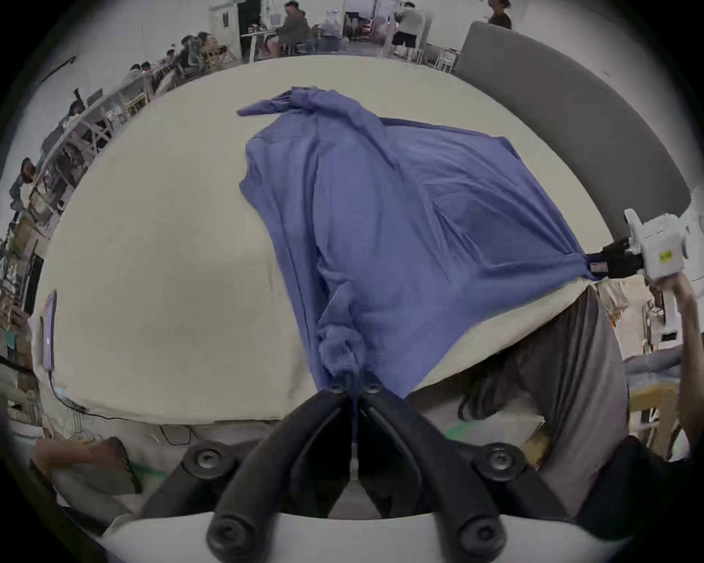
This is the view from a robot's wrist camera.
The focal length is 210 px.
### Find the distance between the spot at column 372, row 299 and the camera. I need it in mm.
193 mm

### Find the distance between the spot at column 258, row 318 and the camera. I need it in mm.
185 mm

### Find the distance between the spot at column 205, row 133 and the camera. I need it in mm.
266 mm

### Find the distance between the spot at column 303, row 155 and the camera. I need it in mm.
242 mm

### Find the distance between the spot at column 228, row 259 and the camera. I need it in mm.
182 mm

